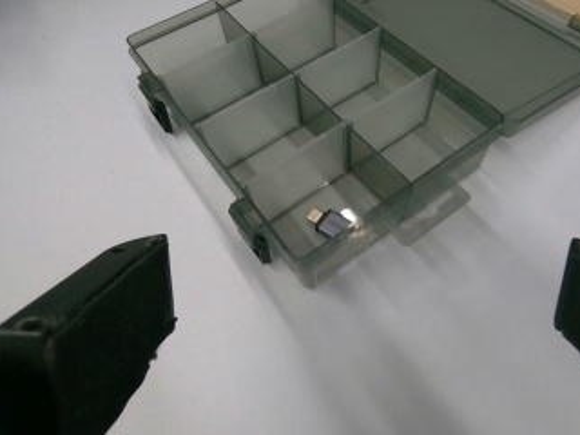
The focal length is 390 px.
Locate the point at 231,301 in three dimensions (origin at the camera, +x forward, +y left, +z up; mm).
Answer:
(205, 30, -43)

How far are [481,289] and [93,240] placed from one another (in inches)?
8.46

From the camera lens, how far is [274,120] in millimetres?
239

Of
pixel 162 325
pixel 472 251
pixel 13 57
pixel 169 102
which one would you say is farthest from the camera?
pixel 13 57

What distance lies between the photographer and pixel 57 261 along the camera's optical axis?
0.232 meters

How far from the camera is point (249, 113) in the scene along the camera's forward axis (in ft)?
0.732

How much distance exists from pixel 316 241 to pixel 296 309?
0.124 feet

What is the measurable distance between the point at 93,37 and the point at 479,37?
0.306 metres

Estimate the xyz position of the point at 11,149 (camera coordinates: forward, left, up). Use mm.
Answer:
(283, 188, 46)

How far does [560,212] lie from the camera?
0.664 ft

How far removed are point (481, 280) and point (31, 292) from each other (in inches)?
9.41

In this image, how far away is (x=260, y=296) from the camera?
0.204 m

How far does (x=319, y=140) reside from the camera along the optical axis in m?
0.195

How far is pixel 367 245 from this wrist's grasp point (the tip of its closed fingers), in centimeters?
9.2

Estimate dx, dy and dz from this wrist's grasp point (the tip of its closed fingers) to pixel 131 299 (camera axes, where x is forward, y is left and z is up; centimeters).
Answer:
(-3.5, 4.8, -0.7)

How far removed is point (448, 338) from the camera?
0.180 metres

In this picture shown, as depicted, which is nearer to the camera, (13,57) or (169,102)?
(169,102)

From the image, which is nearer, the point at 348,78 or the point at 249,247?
the point at 249,247

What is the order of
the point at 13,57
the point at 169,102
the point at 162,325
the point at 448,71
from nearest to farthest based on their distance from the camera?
the point at 162,325, the point at 169,102, the point at 448,71, the point at 13,57

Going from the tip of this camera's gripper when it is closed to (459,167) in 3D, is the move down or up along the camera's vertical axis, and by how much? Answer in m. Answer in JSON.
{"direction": "up", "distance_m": 0.034}

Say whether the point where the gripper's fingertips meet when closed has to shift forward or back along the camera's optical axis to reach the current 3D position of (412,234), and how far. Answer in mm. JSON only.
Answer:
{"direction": "forward", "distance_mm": 61}

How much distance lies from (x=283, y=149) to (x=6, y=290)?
17.4 centimetres

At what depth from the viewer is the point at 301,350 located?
0.614 feet

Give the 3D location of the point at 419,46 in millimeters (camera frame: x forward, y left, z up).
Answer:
(277, -94, 124)

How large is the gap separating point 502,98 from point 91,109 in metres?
0.283

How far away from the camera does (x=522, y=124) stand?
211 millimetres

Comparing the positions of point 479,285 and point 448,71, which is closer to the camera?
point 479,285
